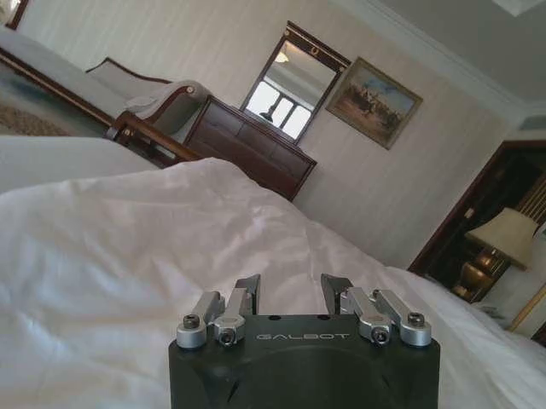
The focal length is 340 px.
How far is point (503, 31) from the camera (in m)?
2.616
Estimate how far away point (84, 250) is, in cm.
36.0
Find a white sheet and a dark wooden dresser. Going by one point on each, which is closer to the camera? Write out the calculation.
White sheet: at (107, 257), depth ≈ 38.2 cm
Dark wooden dresser: at (224, 132), depth ≈ 303.9 cm
Comparison: 38.2 < 303.9
Answer: white sheet
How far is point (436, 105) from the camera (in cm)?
341.7
